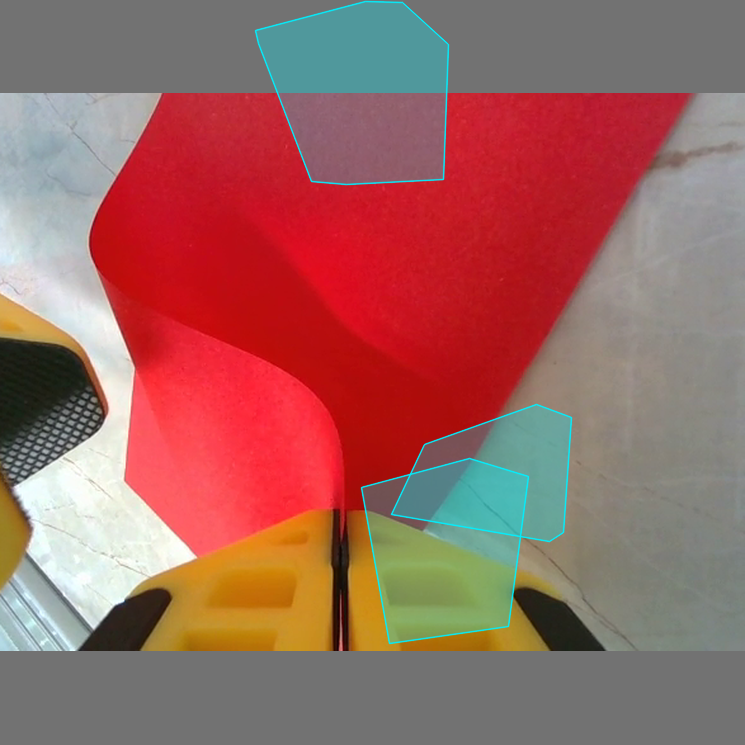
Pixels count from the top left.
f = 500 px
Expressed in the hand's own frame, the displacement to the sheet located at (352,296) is 0.002 meters right, 0.040 meters up and 0.019 meters forward.
